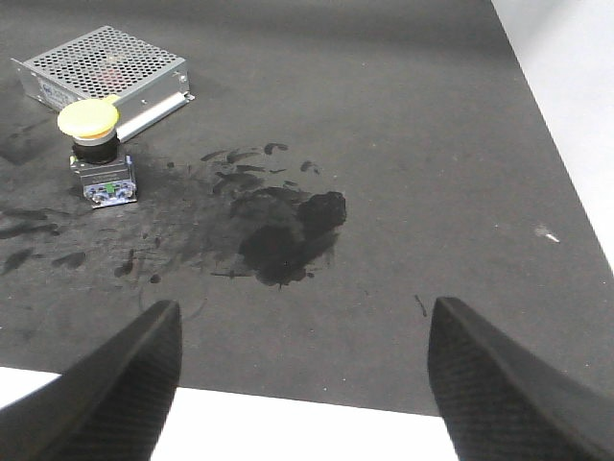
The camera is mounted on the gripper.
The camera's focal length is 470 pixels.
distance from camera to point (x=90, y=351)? 28.9 cm
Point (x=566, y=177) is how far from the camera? 42.5 cm
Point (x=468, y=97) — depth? 50.9 cm
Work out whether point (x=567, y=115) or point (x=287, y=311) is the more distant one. Point (x=567, y=115)
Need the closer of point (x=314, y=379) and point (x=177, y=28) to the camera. Point (x=314, y=379)
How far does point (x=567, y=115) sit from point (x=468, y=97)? 10.1 cm
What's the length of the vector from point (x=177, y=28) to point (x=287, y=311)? 41.7 cm
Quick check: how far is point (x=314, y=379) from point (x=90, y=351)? 13.6 cm
